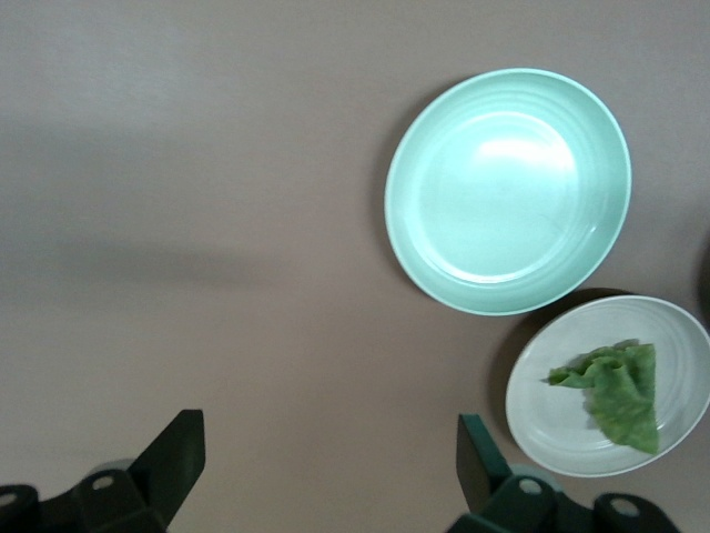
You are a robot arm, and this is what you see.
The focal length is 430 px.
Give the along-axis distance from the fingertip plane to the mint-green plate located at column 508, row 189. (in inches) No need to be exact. Approximately 8 in.
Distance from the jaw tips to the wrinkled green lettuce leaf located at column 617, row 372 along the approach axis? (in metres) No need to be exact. Approximately 0.23 m.
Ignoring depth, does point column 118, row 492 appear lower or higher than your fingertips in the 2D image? Lower.
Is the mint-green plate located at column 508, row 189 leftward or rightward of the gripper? Right.
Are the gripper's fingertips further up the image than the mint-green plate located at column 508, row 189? No.
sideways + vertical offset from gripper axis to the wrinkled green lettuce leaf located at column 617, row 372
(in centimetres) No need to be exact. 25 cm right, 5 cm down.
